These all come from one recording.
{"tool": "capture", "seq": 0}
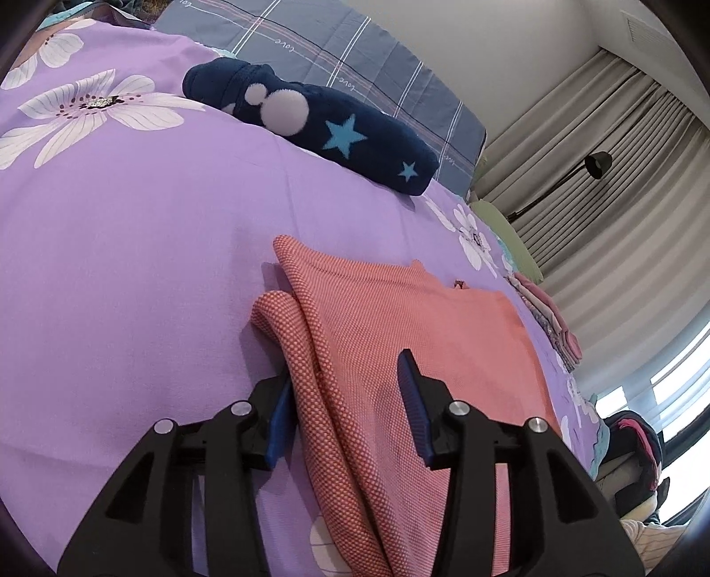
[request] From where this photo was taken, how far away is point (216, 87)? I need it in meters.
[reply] 0.242 meters.
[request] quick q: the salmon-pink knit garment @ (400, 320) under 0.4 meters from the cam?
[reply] Yes.
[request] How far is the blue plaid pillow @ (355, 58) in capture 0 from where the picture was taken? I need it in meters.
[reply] 0.682 meters.
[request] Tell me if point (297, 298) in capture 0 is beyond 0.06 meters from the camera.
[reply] Yes.
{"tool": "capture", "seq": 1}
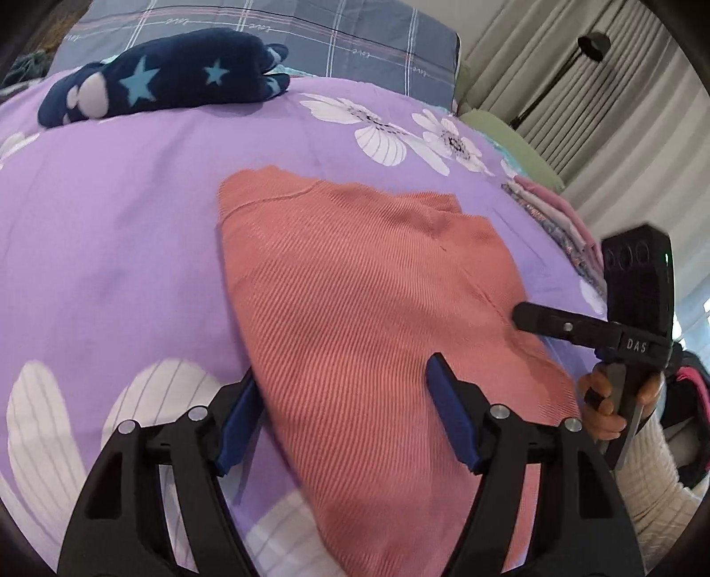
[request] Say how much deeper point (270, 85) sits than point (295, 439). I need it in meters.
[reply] 0.159 meters.
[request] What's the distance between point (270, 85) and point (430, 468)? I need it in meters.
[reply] 0.367 meters.
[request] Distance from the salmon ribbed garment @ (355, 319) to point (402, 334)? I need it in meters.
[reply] 0.024 meters.
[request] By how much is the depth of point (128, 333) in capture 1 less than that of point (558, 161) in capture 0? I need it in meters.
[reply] 1.022 meters.
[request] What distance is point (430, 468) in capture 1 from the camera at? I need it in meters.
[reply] 0.090 meters.
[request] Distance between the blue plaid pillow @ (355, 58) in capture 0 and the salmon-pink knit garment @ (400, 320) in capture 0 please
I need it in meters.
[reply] 0.951 meters.
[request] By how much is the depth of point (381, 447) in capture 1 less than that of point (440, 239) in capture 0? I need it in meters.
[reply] 0.268 meters.
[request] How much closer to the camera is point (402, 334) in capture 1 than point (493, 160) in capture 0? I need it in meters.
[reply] 1.324 meters.
